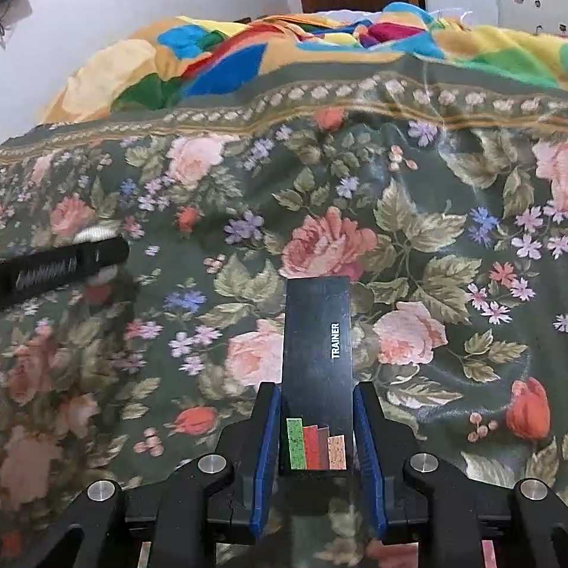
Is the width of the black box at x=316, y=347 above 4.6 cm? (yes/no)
No
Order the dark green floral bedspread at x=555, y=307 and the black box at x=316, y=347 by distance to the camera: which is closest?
The black box
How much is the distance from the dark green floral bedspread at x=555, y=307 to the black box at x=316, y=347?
Roughly 12.1 cm
